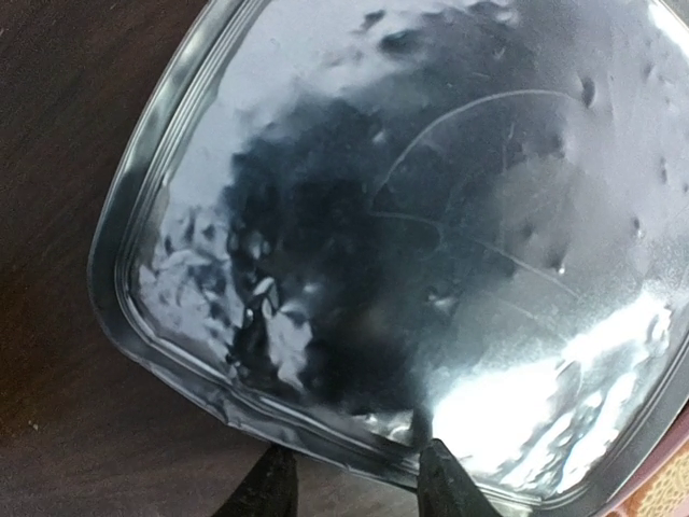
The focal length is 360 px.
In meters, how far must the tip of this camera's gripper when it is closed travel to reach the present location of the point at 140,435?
0.07

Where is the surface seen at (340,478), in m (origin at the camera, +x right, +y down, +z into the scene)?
(-0.004, 0.063, 0.097)

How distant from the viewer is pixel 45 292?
8.5cm

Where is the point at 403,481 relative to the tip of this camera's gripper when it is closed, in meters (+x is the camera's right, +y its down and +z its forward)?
(0.014, 0.010, 0.001)

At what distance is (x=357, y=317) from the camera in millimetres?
85

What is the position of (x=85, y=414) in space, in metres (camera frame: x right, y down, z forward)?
(-0.090, 0.049, 0.093)

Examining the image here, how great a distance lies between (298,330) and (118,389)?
6.3cm

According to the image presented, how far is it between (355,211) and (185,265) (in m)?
0.04

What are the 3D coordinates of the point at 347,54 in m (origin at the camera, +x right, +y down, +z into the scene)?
(-0.002, -0.051, 0.075)

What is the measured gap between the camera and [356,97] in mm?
77

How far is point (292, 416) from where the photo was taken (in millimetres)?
89

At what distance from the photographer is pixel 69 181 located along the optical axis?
0.261 ft

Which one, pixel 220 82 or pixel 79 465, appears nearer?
pixel 220 82

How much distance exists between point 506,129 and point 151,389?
119 mm

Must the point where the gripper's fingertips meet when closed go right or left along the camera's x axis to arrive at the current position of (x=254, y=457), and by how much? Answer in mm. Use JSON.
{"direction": "left", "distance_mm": 30}

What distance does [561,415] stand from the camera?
0.300 ft

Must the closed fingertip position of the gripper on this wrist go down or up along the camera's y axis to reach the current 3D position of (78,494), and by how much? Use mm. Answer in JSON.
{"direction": "down", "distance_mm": 41}

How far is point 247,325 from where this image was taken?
8.5cm

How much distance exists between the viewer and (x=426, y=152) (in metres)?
0.08

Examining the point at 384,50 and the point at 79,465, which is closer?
the point at 384,50

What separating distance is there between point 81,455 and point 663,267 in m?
0.21

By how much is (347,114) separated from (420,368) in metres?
0.06

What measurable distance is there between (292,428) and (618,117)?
12.5 cm

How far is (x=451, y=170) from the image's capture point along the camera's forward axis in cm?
8.0
